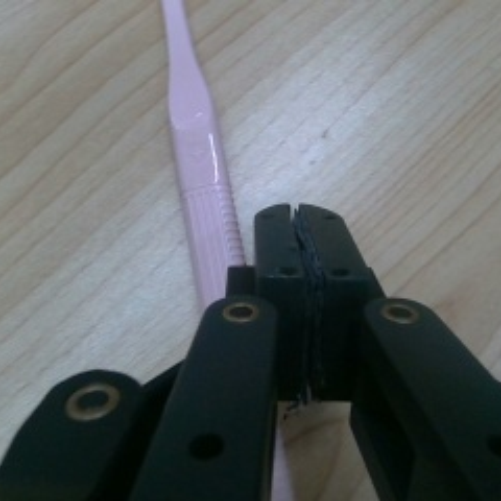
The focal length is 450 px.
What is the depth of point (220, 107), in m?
0.127
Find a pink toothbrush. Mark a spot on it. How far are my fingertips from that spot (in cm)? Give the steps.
Where the fingertips would meet: pixel (305, 258), depth ~ 11.2 cm
Pink toothbrush: pixel (199, 172), depth ~ 11.9 cm
Forward = object depth - fingertip depth = 11.9 - 11.2 = 0.7 cm
Right of the fingertips ~ -2.7 cm
Down from the fingertips ~ -2.3 cm
Straight-line distance = sqrt(forward**2 + right**2 + down**2) = sqrt(0.7**2 + (-2.7)**2 + (-2.3)**2) = 3.6 cm
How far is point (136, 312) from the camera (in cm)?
11.1
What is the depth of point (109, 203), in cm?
11.8
